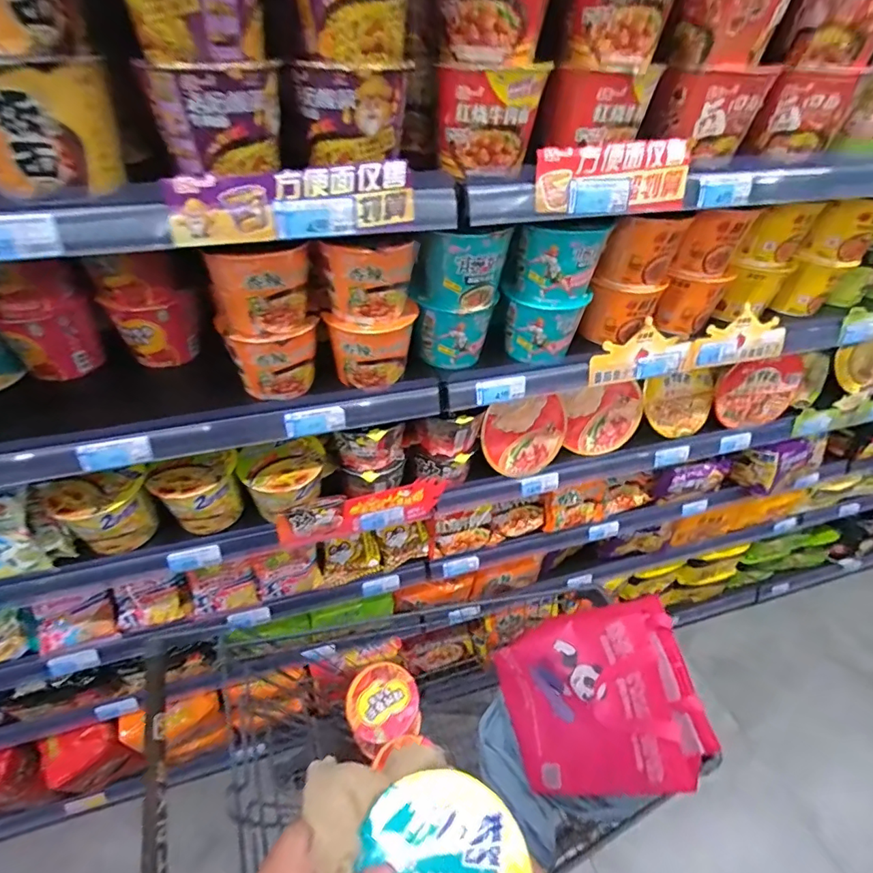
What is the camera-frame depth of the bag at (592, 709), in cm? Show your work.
Edges: (592, 608), (649, 795)
Actual size parallel to the image plane ≈ 35.4 cm
Apparent size = √((649 - 592)² + (795 - 608)²) = 195 px
Focal length ≈ 490 px
Distance from the camera = focal length · actual size / apparent size = 490 · 35.4 / 195 = 89.0 cm
